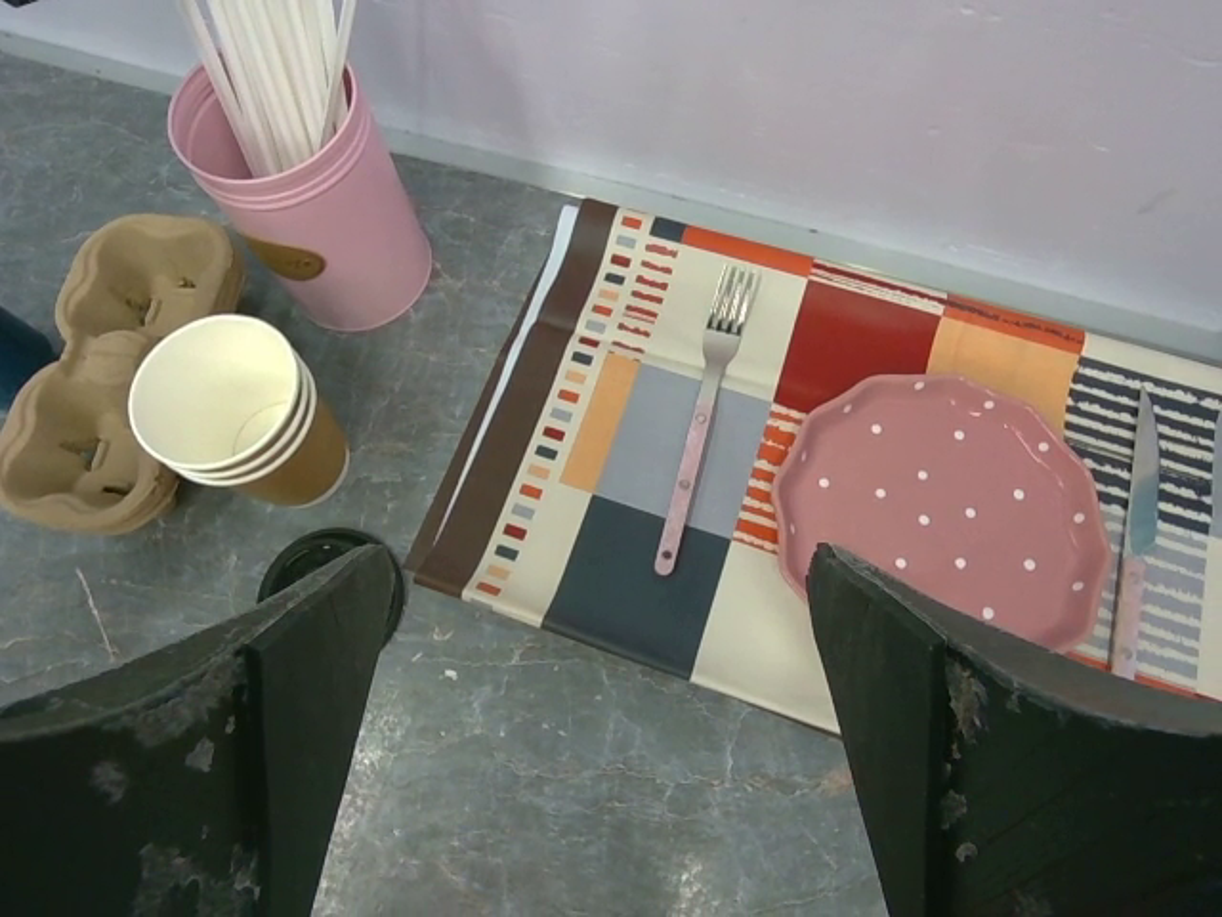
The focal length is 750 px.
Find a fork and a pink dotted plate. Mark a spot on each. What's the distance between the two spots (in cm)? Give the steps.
Fork: pixel (695, 428), depth: about 48.4 cm
Pink dotted plate: pixel (948, 501), depth: about 45.9 cm
Gap in the image plane: about 16.0 cm
Depth gap = 48.4 - 45.9 = 2.5 cm
Straight-line distance = sqrt(gap in the image plane^2 + depth gap^2) = sqrt(16.0^2 + 2.5^2) = 16.2 cm
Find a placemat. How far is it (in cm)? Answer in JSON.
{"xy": [629, 575], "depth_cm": 45.9}
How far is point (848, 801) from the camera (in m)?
0.413
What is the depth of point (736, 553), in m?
0.462
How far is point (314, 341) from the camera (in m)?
0.528
